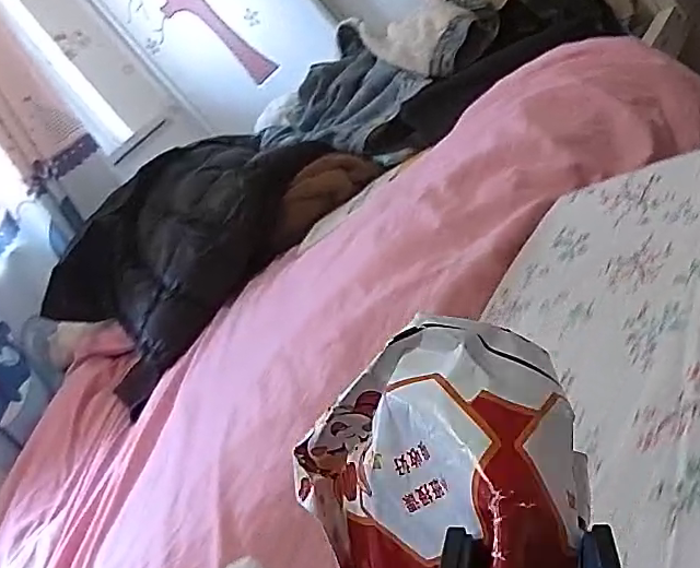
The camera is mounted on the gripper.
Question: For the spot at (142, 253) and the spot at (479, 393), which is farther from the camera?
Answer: The spot at (142, 253).

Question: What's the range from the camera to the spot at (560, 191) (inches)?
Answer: Approximately 23.5in.

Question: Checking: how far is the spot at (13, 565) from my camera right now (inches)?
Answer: Approximately 38.4in.

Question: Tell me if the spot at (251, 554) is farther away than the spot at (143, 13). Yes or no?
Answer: No.

